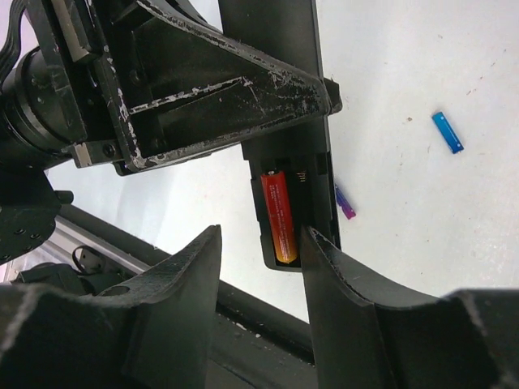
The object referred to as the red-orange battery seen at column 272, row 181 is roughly 4.3 cm long.
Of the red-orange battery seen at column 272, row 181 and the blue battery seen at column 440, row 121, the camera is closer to the red-orange battery.
